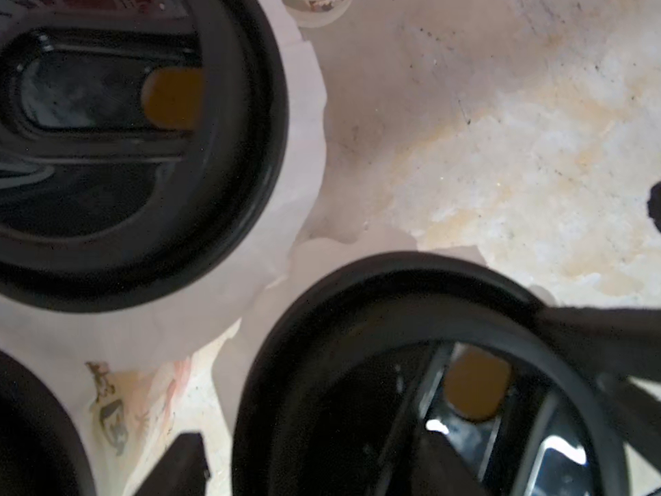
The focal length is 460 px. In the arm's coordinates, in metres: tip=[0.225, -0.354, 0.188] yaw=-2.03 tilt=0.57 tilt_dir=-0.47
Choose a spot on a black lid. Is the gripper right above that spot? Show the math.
Black lid: at (89, 118)
Where the gripper would land: (304, 456)
Error right in the picture ≈ -0.046 m
Error up in the picture ≈ 0.065 m
Picture right, in the arm's axes = (cos(yaw), sin(yaw)) = (cos(-2.03), sin(-2.03)) = (-0.443, -0.896)
Picture up, in the arm's axes = (-sin(yaw), cos(yaw)) = (0.896, -0.443)
Move = error right · picture right + error up · picture up = -0.046 · (-0.443, -0.896) + 0.065 · (0.896, -0.443) = (0.079, 0.012) m
Target = tip + move = (0.225, -0.354) + (0.079, 0.012) = (0.304, -0.342) m
Distance to move = √(0.079² + 0.012²) = 0.080 m
Lined up (within 0.02 m)? 0.080 ≥ 0.02, so no
